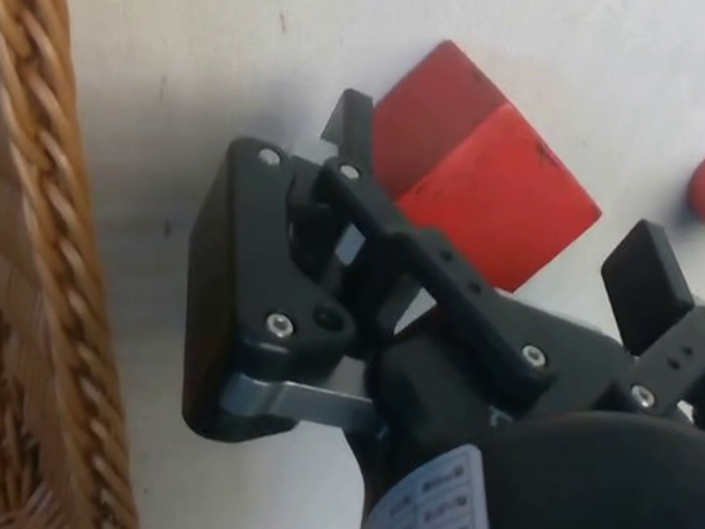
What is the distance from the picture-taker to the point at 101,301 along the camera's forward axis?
20.0 centimetres

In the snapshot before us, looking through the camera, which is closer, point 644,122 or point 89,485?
point 89,485

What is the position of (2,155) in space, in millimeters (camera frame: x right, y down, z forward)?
(-74, -23, 194)

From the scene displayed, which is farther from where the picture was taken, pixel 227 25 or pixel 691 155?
pixel 691 155

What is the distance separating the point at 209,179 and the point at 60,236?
0.077 meters

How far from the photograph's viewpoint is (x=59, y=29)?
170 mm

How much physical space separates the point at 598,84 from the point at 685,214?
66mm

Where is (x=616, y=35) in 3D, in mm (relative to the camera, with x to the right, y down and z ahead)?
(80, -69, 270)

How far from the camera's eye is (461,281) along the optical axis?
0.162 m

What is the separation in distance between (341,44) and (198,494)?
0.173m

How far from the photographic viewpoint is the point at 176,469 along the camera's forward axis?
0.318 meters

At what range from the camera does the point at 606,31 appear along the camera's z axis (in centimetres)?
26.8

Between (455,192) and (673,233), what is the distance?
0.412ft

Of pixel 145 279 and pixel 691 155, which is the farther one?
pixel 691 155

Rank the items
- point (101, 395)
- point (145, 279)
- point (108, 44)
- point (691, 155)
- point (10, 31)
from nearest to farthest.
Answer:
point (10, 31), point (101, 395), point (108, 44), point (145, 279), point (691, 155)

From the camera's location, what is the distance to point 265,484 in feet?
1.092

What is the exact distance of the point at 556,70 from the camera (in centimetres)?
27.1

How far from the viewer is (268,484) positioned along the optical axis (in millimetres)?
333

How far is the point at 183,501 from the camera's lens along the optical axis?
327mm

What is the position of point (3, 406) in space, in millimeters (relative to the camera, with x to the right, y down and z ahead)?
(-104, 43, 270)

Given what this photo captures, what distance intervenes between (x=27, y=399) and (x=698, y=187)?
0.225 metres

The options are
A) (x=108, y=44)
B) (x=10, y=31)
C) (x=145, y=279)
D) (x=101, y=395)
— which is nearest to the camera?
(x=10, y=31)

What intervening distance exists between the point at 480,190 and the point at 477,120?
0.059ft
